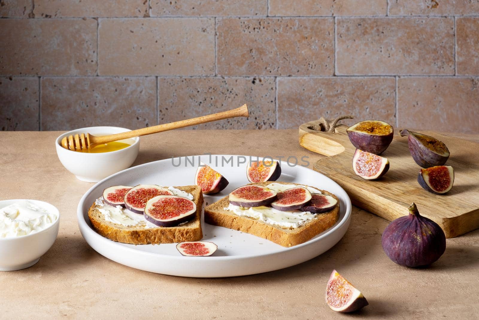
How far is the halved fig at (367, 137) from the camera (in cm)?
162.5
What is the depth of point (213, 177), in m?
1.556
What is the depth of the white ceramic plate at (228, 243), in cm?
142.7
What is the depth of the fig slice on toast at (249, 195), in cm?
148.9
